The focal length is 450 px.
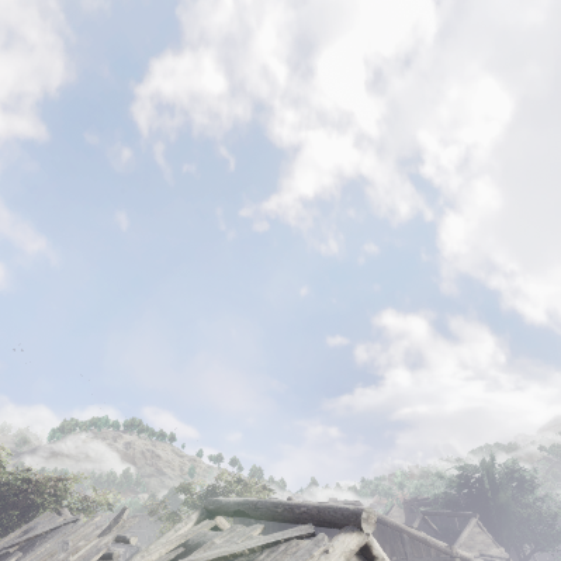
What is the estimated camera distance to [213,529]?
10568 mm

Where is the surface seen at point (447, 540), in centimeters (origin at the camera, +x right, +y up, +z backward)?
(1478, -2375, -3685)

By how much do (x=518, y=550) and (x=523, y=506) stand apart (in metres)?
4.08

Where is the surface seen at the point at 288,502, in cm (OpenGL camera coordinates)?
(17, -479, -869)

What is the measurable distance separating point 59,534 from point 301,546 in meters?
10.1

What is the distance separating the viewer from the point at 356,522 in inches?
287

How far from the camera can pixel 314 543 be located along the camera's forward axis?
23.0 feet

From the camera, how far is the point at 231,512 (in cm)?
979

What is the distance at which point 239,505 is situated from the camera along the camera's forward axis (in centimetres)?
965

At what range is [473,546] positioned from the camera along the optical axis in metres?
31.9

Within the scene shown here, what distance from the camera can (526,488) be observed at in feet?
136

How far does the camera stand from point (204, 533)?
29.1 ft

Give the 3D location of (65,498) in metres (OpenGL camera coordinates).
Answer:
(-10.98, -11.50, -20.97)

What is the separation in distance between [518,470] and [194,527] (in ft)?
145

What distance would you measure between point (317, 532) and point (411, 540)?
5.54m

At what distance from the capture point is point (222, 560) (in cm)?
718
